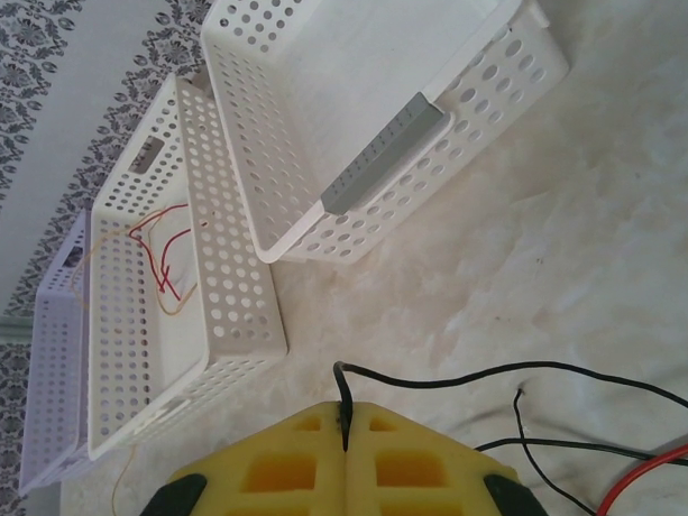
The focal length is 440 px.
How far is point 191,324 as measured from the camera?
1.658 feet

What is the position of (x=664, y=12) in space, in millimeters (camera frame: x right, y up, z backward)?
(160, 122, -218)

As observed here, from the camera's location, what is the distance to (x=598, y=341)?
0.21 meters

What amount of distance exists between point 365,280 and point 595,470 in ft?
0.59

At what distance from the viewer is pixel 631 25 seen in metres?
0.23

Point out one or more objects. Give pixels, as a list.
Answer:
- black cable (453, 383)

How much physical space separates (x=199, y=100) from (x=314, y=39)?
0.477ft

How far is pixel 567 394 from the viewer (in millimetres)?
218

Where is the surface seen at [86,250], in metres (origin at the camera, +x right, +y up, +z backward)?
(-0.346, 0.010, -0.591)

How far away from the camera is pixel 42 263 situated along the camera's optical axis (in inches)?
29.90

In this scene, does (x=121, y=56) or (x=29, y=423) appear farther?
(x=29, y=423)

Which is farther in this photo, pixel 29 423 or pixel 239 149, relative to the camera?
pixel 29 423

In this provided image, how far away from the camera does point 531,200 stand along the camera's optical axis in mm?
249

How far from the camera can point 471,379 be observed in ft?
0.84

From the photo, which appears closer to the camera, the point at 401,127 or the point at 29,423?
the point at 401,127

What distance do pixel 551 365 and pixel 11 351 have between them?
1.00 meters

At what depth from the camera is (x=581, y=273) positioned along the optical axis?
0.732 feet

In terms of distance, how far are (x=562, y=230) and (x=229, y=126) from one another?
256 millimetres
